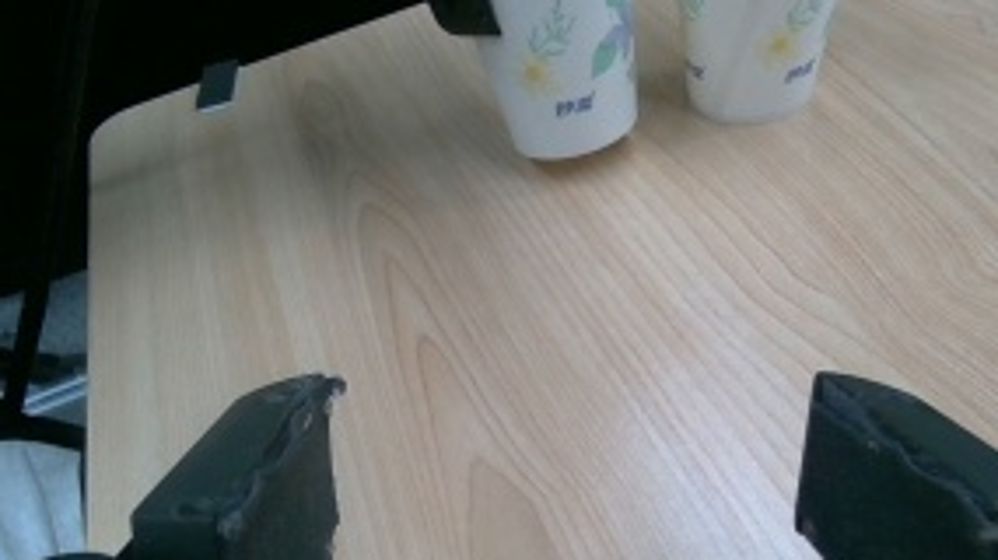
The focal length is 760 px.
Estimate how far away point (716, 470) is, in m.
0.219
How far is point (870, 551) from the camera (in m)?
0.085
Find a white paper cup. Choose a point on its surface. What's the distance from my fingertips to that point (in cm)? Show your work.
Where the fingertips would meet: at (566, 429), depth ≈ 11.2 cm
White paper cup: at (562, 57), depth ≈ 26.9 cm
Ahead = object depth - fingertip depth = 26.9 - 11.2 = 15.7 cm
Right of the fingertips ≈ 1.1 cm
Down from the fingertips ≈ -12.2 cm
Distance = √(ahead² + right² + down²) = √(15.7² + 1.1² + (-12.2)²) = 19.9 cm
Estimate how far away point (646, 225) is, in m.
0.290
